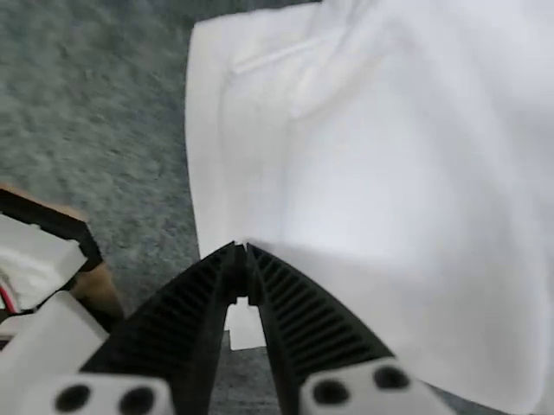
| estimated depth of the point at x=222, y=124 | 11.3 cm. |
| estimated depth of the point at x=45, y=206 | 14.4 cm. |
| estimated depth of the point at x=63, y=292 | 13.3 cm. |
